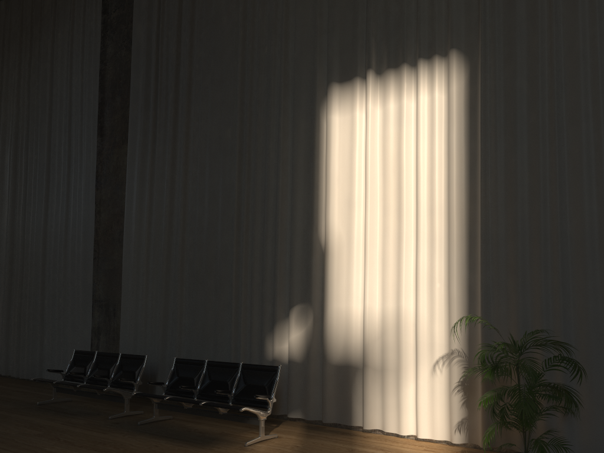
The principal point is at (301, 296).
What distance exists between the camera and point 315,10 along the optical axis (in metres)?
6.93

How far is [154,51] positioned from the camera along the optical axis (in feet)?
28.7

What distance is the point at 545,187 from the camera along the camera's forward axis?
205 inches

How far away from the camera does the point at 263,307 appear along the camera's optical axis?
283 inches

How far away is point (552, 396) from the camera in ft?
14.0

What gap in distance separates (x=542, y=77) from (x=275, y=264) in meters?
3.80

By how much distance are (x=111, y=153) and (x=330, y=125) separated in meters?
4.93

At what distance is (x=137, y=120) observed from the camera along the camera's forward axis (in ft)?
29.6

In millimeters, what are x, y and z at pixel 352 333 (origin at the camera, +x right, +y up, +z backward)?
(621, -455, -6384)

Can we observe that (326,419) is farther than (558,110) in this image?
Yes

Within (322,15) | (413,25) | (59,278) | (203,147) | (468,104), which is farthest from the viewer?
(59,278)

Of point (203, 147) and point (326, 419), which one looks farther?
point (203, 147)

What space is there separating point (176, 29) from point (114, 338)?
17.5 feet

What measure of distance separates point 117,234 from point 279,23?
4582 mm

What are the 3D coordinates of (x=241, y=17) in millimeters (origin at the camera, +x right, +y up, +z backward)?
(-892, 4110, -7647)

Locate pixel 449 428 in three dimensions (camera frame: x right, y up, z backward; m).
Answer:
(1.62, -1.45, -5.69)

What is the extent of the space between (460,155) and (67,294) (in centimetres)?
772

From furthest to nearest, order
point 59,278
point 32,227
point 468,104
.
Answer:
point 32,227 → point 59,278 → point 468,104

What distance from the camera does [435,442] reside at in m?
5.92

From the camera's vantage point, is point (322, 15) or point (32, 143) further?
point (32, 143)

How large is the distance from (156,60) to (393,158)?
4939mm

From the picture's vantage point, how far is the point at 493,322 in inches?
216

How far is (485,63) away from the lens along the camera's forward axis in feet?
18.5
